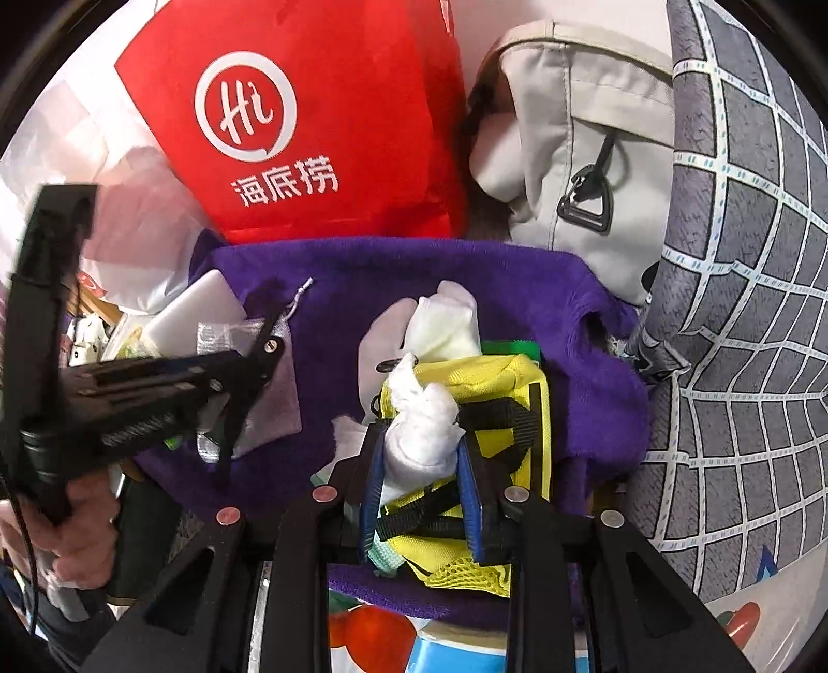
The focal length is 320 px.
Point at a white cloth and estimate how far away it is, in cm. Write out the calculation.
Location: (441, 330)
Endpoints: (407, 324), (476, 317)
Size in the image = √((476 − 407)² + (324 − 317)²) = 69 px
Real size ≈ 3.5 cm
Distance from the camera = focal length × real size / size in the image = 320 × 3.5 / 69 = 16.2 cm
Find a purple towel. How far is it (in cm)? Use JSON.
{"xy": [538, 295], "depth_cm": 18.1}
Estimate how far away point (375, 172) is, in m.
0.170
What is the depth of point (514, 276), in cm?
19.0
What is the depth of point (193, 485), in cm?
15.6
